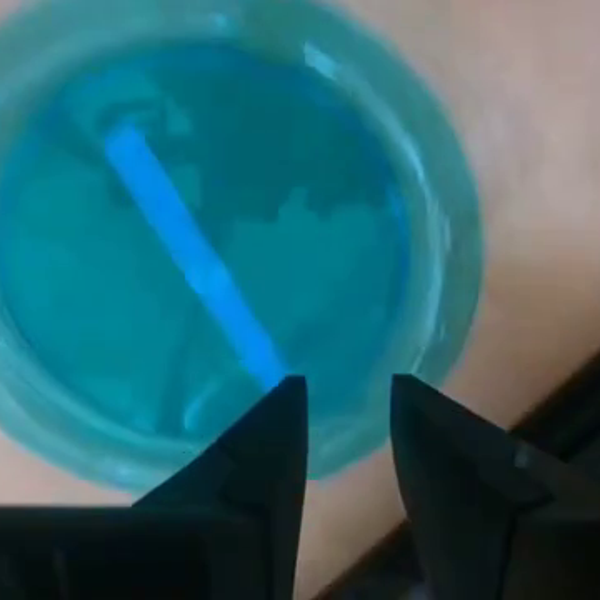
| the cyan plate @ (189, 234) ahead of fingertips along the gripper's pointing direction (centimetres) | 6.2 |
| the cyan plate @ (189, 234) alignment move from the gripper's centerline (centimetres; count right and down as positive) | (-4.2, -1.8) |
